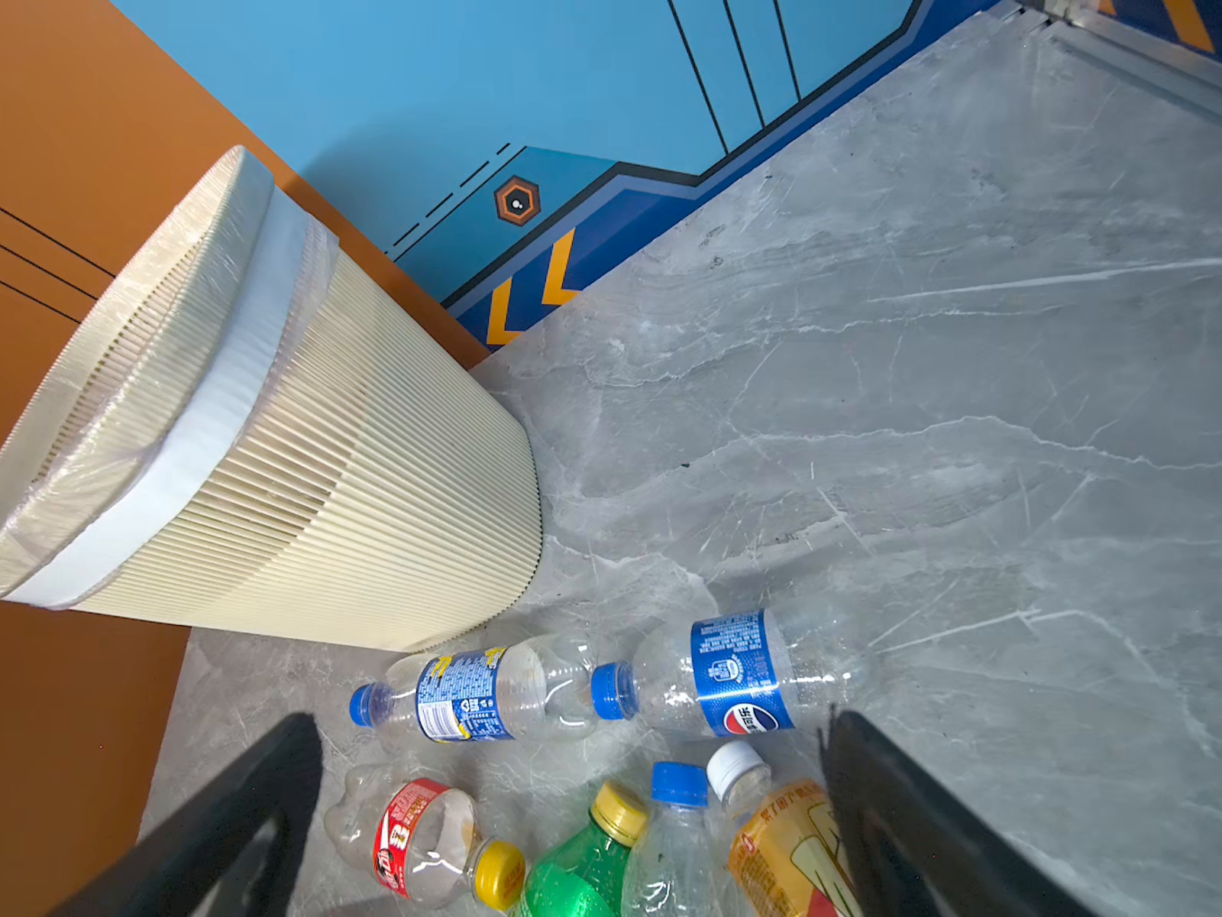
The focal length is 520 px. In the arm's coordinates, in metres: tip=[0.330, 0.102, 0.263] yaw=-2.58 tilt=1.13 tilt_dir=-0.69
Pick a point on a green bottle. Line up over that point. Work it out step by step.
Green bottle: pixel (574, 883)
Going straight down, the gripper lands at: (832, 771)
Error right in the image ≈ -0.130 m
Error up in the image ≈ -0.046 m
Image right, in the arm's axes = (cos(yaw), sin(yaw)) = (cos(-2.58), sin(-2.58)) = (-0.846, -0.533)
Image up, in the arm's axes = (-sin(yaw), cos(yaw)) = (0.533, -0.846)
Move = error right × image right + error up × image up = -0.130 × (-0.846, -0.533) + (-0.046) × (0.533, -0.846) = (0.085, 0.108) m
Goal = tip + move = (0.330, 0.102) + (0.085, 0.108) = (0.415, 0.210) m
Length of the move = √(0.085² + 0.108²) = 0.137 m
Lined up before moving (within 0.02 m)? 0.137 ≥ 0.02, so no
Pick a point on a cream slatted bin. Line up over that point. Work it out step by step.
Cream slatted bin: pixel (259, 466)
Going straight down, the gripper lands at: (832, 771)
Error right in the image ≈ -0.190 m
Error up in the image ≈ 0.122 m
Image right, in the arm's axes = (cos(yaw), sin(yaw)) = (cos(-2.58), sin(-2.58)) = (-0.846, -0.533)
Image up, in the arm's axes = (-sin(yaw), cos(yaw)) = (0.533, -0.846)
Move = error right × image right + error up × image up = -0.190 × (-0.846, -0.533) + 0.122 × (0.533, -0.846) = (0.226, -0.002) m
Goal = tip + move = (0.330, 0.102) + (0.226, -0.002) = (0.556, 0.100) m
Length of the move = √(0.226² + (-0.002)²) = 0.226 m
Lined up before moving (within 0.02 m)? 0.226 ≥ 0.02, so no
